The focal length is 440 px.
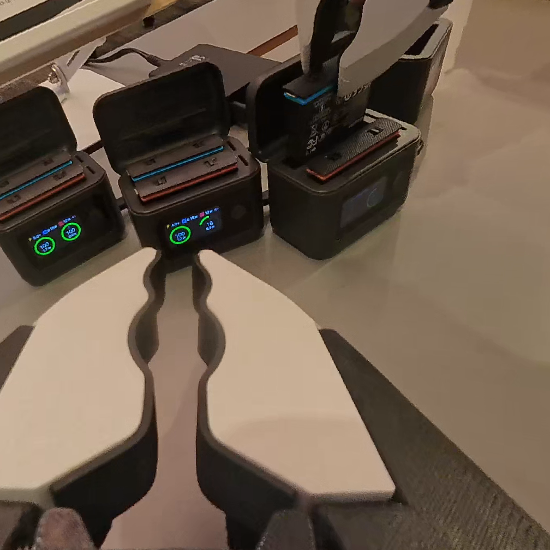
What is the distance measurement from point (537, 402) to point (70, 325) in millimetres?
195

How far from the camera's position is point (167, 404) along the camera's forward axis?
204 mm

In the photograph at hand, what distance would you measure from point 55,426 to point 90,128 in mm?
373

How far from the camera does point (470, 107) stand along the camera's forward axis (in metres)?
0.362

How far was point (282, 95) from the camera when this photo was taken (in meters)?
0.237

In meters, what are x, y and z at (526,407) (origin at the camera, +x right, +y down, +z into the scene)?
(0.097, 0.055, 0.206)

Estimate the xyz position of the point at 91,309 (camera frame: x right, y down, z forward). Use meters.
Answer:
(-0.042, 0.008, 0.093)

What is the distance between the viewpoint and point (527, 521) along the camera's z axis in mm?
164

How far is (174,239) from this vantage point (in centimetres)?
24.2

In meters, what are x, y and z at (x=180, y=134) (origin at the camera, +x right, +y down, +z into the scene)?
(-0.062, -0.085, 0.265)

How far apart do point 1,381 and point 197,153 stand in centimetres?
19.6

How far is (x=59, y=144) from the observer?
26.8 centimetres

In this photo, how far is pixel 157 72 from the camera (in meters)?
0.389

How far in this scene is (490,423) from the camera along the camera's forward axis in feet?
0.658

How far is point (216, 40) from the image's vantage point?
0.489 meters
